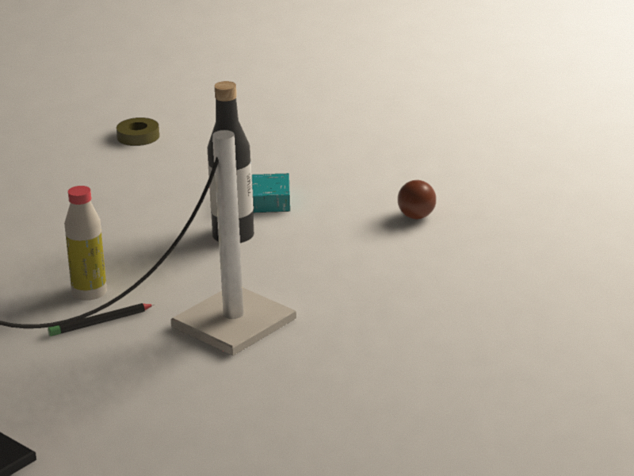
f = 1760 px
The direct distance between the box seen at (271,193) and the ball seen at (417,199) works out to 0.22 m.
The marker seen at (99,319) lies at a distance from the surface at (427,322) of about 0.43 m.
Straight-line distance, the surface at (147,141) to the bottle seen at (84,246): 0.49 m.
